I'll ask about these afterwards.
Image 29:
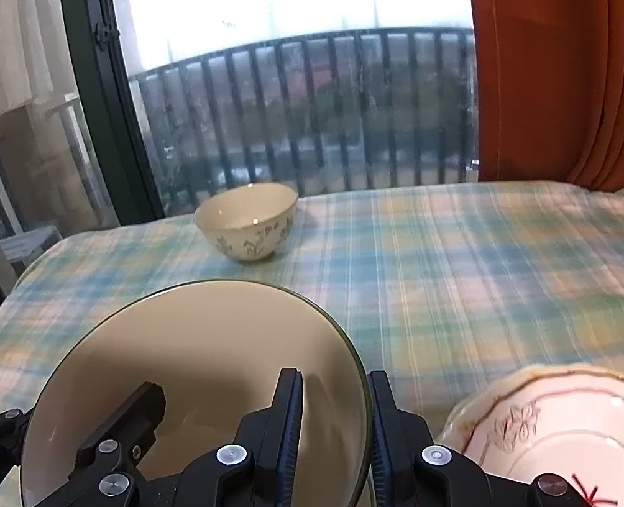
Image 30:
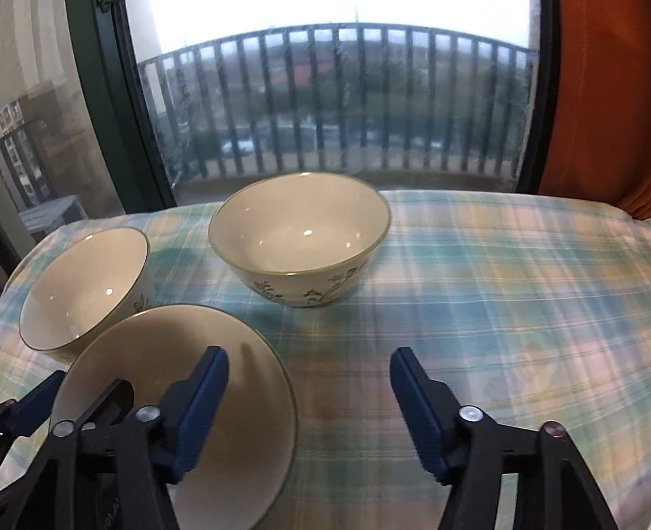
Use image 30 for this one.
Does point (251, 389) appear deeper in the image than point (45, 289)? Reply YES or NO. NO
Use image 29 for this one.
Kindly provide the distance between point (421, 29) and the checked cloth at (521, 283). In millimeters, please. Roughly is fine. roughly 472mm
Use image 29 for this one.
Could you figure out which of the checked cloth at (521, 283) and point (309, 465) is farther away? the checked cloth at (521, 283)
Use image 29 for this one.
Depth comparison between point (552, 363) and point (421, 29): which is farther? point (421, 29)
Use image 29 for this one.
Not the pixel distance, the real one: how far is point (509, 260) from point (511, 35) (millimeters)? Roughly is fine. roughly 329mm
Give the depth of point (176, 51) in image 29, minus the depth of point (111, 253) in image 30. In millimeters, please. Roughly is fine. 421mm
